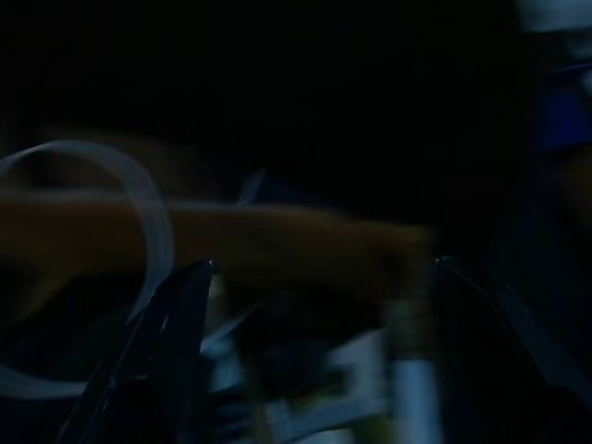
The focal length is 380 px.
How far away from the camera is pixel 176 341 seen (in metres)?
0.08

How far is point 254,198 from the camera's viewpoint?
280 mm

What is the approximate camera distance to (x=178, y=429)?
7.4 cm

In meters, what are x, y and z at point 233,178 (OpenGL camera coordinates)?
(-0.050, 0.030, -0.291)

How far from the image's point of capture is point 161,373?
0.221 feet

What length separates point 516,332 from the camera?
6.9cm

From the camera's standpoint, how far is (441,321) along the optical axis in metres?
0.10

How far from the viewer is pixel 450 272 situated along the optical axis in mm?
92

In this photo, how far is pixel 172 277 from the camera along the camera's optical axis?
0.296ft

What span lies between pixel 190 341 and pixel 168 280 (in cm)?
1.5

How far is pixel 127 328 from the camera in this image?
0.07m

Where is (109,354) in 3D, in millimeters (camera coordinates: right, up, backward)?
(-33, -24, -66)

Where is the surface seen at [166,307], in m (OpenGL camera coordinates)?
(-0.027, -0.019, -0.077)
